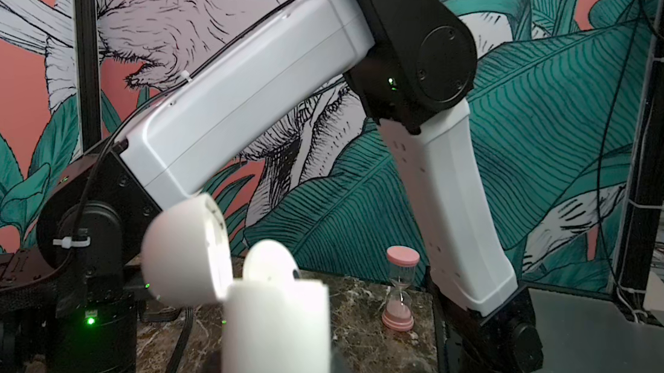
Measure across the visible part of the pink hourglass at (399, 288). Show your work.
Real size: about 11.3 cm
Edges: (397, 330), (403, 246)
Size in pixels = sqrt((403 - 397)^2 + (330 - 246)^2) = 84 px
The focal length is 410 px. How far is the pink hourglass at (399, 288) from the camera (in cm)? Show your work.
Distance from the camera = focal length * real size / size in pixels = 410 * 11.3 / 84 = 55.2 cm
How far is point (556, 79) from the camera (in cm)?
64.2
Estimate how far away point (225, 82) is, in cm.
24.9
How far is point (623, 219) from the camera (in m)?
0.639
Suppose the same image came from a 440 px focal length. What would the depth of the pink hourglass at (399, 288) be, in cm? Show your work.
Distance from the camera = focal length * real size / size in pixels = 440 * 11.3 / 84 = 59.2 cm
